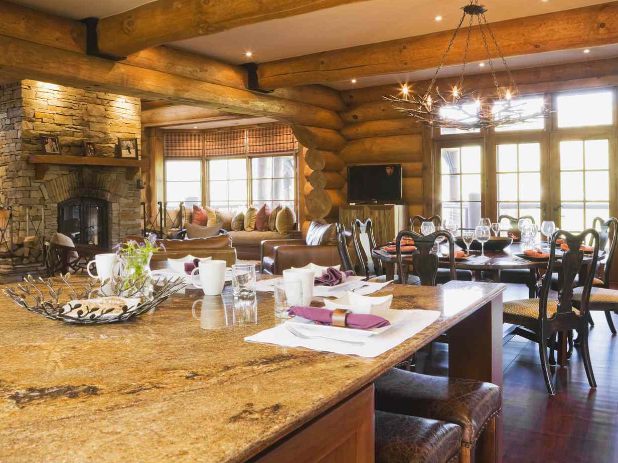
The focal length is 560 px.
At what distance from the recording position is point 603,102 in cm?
731

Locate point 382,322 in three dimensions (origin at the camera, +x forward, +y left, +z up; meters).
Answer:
(1.25, -0.16, -0.20)

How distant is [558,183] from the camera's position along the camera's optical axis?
7.60m

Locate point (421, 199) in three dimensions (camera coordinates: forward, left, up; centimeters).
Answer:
(849, -170, 49)

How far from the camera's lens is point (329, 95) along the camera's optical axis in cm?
847

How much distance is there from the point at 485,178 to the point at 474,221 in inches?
25.4

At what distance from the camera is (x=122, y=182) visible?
26.3ft

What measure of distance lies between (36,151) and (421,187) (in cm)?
539

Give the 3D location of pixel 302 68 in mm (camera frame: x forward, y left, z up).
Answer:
(6570, 82, 1927)

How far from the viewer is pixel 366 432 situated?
1.10m

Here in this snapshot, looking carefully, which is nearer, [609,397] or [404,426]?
[404,426]

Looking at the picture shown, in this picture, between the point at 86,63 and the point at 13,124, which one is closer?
the point at 86,63

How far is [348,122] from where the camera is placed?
8926 mm

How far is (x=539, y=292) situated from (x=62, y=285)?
13.3 feet

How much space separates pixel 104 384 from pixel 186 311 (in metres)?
0.63

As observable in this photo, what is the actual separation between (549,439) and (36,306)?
2389 millimetres

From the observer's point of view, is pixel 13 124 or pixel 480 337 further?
pixel 13 124

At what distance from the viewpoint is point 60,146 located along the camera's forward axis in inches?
286

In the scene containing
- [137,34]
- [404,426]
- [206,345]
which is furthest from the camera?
[137,34]

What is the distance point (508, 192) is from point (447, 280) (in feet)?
11.6

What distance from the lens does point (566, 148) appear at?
7561mm

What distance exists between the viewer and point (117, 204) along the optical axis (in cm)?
798

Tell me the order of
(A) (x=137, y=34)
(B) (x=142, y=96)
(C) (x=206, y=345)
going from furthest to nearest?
(B) (x=142, y=96) → (A) (x=137, y=34) → (C) (x=206, y=345)
